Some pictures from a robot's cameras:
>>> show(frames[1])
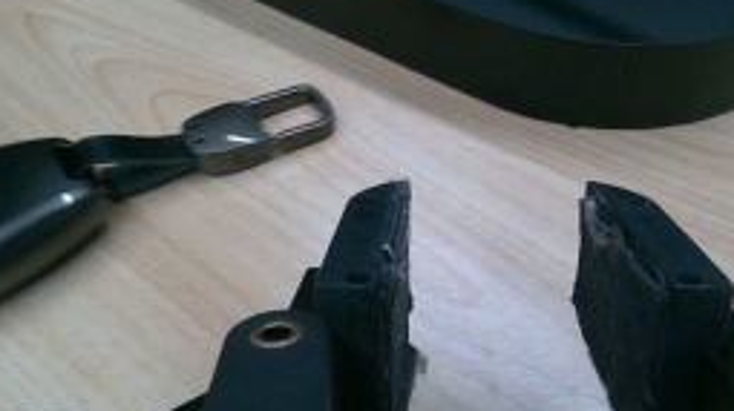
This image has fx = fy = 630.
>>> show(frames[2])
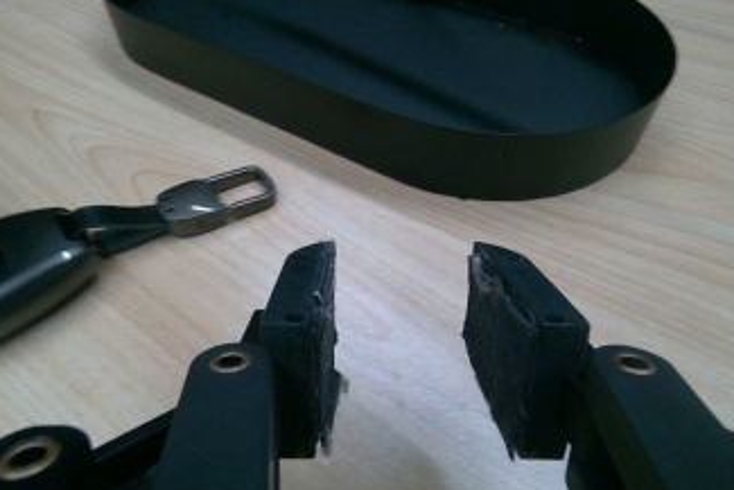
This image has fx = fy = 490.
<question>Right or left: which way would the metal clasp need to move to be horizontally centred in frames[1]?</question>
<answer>right</answer>
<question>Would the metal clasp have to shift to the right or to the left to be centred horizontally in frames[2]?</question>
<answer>right</answer>
